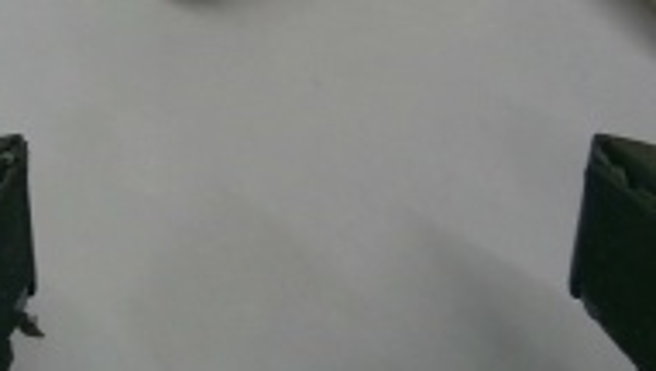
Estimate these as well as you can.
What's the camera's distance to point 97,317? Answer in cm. 12.0
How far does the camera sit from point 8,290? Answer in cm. 8.2
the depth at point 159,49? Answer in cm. 14.1
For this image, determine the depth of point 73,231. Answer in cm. 12.5
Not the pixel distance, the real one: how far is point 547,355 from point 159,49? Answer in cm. 8.6
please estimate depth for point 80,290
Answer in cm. 12.2
